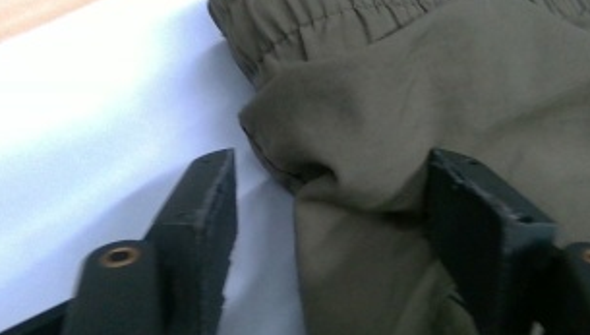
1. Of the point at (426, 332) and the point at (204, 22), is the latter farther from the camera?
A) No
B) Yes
B
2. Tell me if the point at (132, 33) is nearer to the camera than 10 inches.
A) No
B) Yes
B
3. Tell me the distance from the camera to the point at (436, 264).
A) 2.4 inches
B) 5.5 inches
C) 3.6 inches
C
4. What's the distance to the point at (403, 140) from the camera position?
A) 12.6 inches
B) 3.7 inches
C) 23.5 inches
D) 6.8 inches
B
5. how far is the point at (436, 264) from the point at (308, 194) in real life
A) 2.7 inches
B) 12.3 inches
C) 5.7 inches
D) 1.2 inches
D
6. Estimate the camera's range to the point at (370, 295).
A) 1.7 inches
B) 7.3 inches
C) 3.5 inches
C
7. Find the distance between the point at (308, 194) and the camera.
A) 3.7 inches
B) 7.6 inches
A
